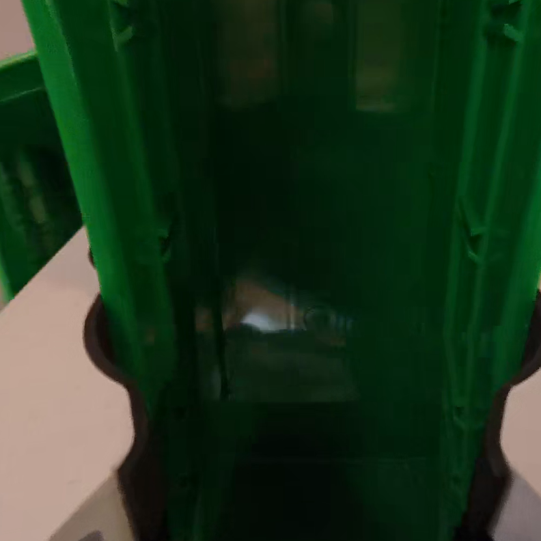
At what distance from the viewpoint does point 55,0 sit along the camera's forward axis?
0.085 meters

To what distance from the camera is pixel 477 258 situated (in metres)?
0.113

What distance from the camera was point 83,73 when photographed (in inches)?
3.57

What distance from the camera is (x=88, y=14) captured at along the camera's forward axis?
93 mm

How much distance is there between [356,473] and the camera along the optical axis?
197 millimetres

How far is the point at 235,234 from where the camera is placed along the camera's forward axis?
0.583 ft

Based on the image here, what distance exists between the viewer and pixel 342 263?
0.179 m

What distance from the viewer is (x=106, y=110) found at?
0.318 feet

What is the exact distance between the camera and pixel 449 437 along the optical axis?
0.147m
